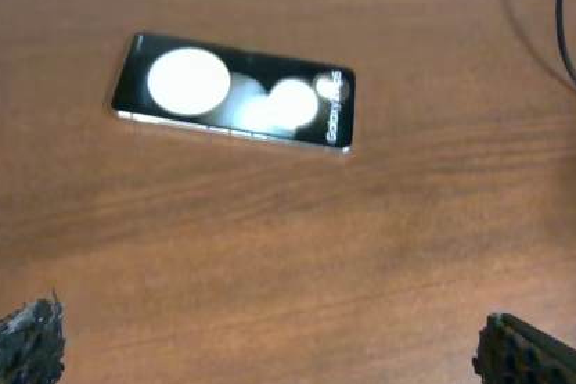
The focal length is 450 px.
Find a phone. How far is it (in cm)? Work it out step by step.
Location: (205, 86)
Opposite edges: (121, 73), (354, 110)
Span in the image = √((354 − 121)² + (110 − 73)²) = 236 px
True span ≈ 16.6 cm
Depth = focal length × true span ÷ span in the image = 450 × 16.6 ÷ 236 = 31.7 cm
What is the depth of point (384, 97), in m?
0.34
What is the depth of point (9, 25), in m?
0.33
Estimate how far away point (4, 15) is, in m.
0.34
